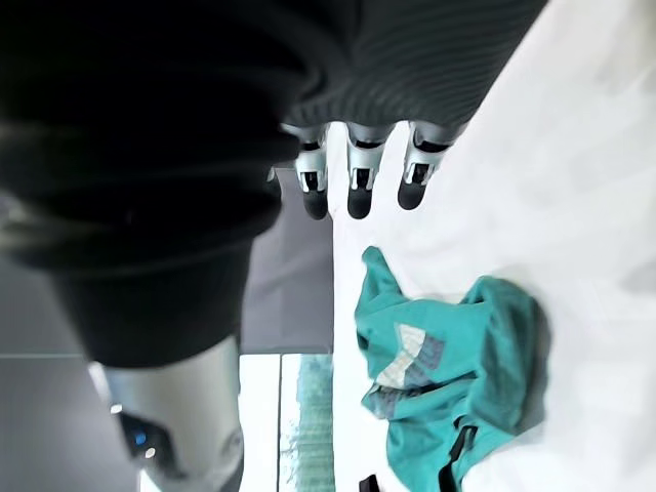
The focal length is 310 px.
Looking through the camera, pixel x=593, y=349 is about 0.176 meters away.
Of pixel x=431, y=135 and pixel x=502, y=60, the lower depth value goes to pixel x=502, y=60.
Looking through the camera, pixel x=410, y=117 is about 0.088 meters away.
